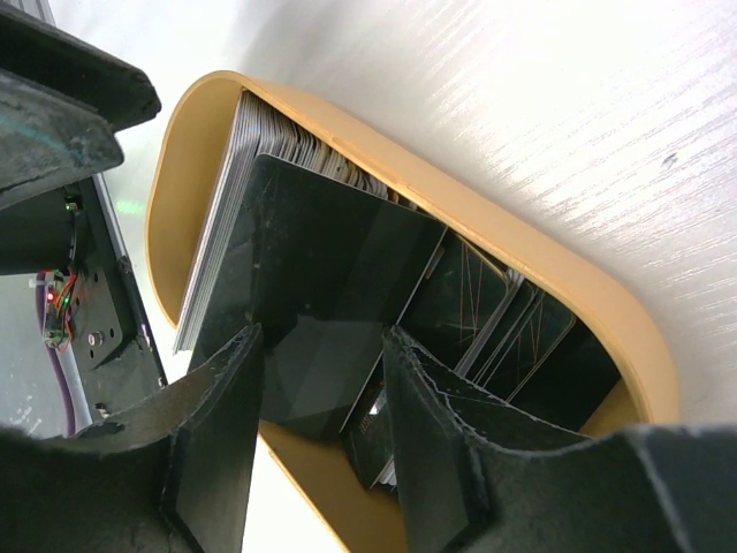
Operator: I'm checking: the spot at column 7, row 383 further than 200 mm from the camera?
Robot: yes
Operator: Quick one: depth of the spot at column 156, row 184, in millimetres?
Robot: It's roughly 189 mm from the lens.
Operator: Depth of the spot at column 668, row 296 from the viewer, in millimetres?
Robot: It's roughly 129 mm from the lens.
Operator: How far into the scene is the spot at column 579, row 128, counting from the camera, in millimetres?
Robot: 138 mm.
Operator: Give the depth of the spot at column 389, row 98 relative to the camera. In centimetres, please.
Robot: That's 17 cm.
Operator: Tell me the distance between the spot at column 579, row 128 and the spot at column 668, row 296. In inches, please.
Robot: Straight line: 2 in.
